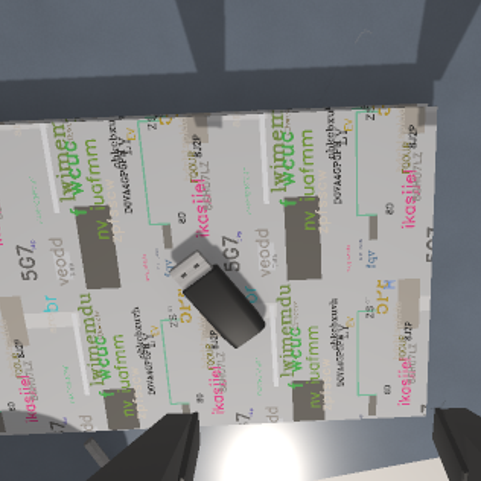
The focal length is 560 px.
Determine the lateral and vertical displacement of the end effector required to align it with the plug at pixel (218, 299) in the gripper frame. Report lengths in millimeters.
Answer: 33 millimetres left, 9 millimetres up.
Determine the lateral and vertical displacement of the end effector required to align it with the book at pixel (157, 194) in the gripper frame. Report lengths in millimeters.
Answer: 55 millimetres left, 47 millimetres up.
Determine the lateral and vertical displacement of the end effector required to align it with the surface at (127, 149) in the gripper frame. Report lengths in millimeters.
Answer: 65 millimetres left, 64 millimetres up.
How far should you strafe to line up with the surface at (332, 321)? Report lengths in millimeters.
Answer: 11 millimetres right.
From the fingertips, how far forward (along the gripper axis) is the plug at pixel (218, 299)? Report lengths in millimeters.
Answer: 64 millimetres.
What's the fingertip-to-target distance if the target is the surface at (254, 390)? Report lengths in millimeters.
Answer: 83 millimetres.
